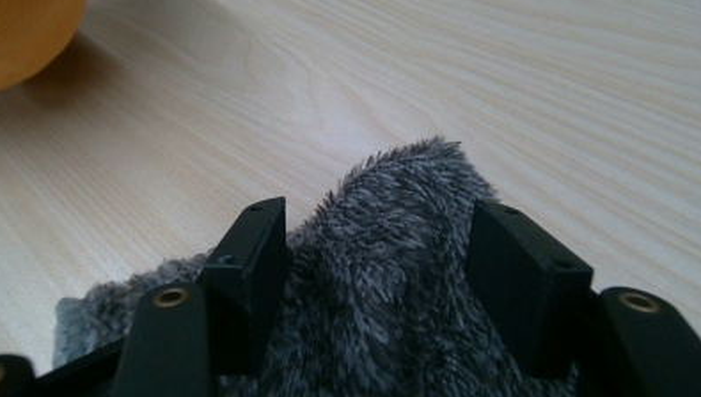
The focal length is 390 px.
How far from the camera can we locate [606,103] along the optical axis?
160 millimetres

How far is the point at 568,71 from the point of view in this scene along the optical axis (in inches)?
6.68

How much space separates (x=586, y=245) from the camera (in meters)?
0.13

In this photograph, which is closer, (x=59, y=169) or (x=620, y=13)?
(x=59, y=169)

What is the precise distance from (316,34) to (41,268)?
5.95 inches

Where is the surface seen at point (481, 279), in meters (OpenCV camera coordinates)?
(0.030, 0.018, 0.088)

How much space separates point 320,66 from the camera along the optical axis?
0.18 meters

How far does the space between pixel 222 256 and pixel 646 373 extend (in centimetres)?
6.6

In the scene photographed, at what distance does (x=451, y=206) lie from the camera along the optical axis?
0.10 metres

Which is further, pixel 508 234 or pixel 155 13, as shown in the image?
pixel 155 13

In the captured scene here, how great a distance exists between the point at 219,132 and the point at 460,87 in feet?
0.34

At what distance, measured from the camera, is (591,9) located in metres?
0.19

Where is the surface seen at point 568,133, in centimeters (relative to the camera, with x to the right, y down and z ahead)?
(8.6, -2.5, 15.3)

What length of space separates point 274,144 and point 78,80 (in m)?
0.11

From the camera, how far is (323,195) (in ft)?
0.47

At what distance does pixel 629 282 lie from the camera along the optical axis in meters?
0.12

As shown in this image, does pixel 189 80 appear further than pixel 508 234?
Yes

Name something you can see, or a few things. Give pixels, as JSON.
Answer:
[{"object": "grey fleece cloth", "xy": [391, 252]}]
